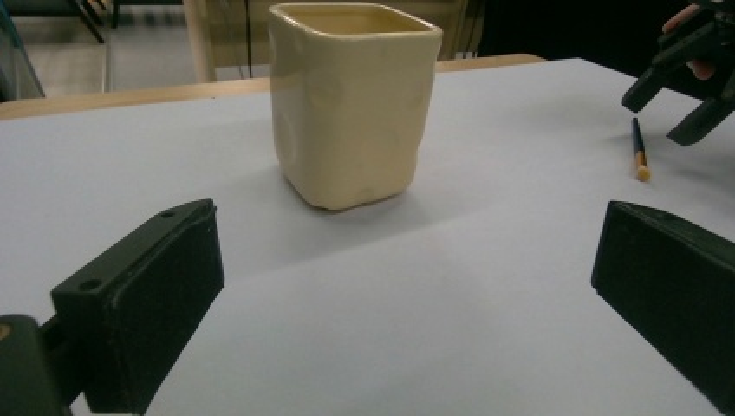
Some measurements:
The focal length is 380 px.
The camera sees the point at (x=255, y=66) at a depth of 161.8 centimetres.
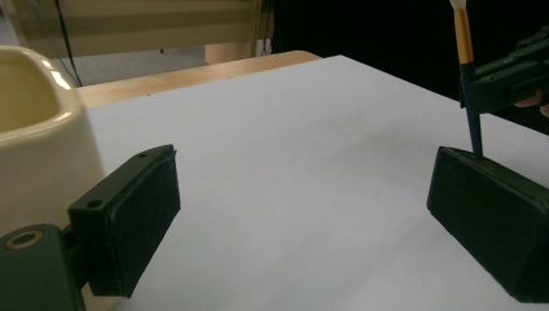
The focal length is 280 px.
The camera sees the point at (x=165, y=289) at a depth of 15.9 centimetres.
